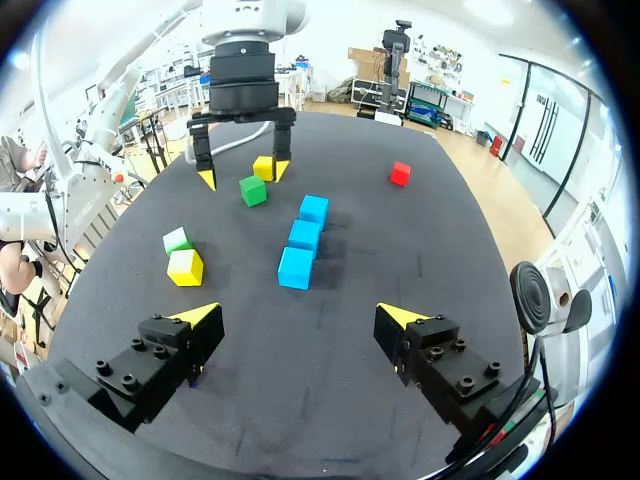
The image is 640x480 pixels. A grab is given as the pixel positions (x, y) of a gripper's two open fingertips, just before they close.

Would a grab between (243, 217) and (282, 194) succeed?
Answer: No

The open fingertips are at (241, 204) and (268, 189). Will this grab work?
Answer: Yes

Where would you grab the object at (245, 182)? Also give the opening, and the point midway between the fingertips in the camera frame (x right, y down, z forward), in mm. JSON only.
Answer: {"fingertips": [[237, 201], [269, 188]], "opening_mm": 53, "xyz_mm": [-77, -55, 303]}

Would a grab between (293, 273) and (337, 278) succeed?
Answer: No

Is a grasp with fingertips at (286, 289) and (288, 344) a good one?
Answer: No

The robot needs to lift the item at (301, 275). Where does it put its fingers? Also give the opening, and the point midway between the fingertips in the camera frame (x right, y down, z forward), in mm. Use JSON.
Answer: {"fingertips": [[272, 269], [321, 277]], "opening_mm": 52, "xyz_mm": [-10, 43, 218]}

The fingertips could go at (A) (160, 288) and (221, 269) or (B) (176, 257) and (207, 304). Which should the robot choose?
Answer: A

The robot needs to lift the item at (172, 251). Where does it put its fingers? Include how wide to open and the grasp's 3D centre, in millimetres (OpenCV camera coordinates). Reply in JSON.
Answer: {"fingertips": [[164, 263], [210, 264]], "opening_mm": 67, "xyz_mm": [-141, 37, 218]}

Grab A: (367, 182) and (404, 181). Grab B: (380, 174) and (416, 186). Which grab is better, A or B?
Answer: B

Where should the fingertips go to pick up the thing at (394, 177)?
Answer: [[386, 172], [411, 182]]

